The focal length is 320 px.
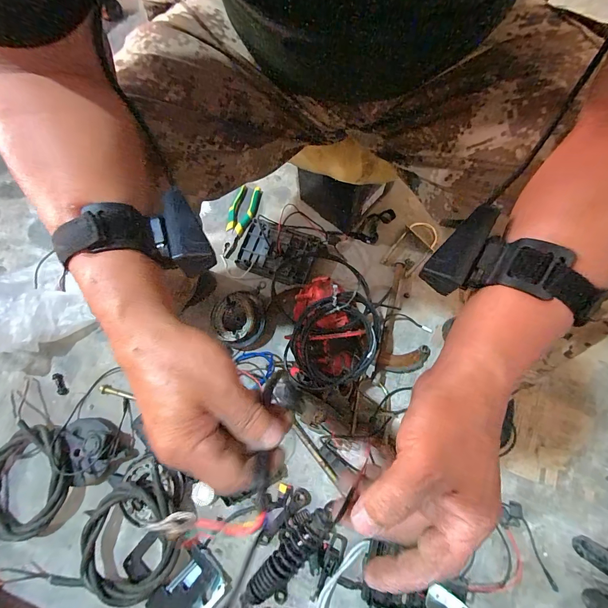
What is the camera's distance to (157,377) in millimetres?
200

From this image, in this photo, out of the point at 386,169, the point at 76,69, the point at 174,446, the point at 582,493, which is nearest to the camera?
the point at 174,446

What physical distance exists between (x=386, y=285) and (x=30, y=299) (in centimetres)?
75.4

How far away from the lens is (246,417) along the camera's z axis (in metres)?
0.218

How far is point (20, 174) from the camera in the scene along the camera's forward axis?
0.736 feet

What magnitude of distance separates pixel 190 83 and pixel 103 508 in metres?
0.703

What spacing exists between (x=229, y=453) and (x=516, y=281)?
22.2 centimetres

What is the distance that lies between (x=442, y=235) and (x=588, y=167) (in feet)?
1.757

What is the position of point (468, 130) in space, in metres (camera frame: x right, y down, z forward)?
(0.172, -0.181, 0.334)

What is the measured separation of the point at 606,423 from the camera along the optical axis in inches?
25.32

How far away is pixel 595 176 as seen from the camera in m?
0.209

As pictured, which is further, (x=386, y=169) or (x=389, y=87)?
(x=386, y=169)

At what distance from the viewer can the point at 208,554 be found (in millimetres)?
598

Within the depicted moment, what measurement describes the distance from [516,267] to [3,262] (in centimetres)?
102.6

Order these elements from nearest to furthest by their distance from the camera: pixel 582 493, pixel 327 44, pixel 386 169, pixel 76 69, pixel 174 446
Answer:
pixel 174 446, pixel 76 69, pixel 327 44, pixel 386 169, pixel 582 493

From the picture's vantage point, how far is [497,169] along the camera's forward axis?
1.015ft

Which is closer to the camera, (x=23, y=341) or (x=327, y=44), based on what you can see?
(x=327, y=44)

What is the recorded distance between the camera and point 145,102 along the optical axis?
30.6cm

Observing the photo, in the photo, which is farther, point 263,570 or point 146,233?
point 263,570

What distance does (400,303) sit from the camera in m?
0.720

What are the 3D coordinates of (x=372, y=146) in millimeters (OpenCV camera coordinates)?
(97, -223, 453)

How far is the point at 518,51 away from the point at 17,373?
1.000 metres

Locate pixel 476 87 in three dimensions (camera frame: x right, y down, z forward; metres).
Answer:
(0.177, -0.221, 0.328)
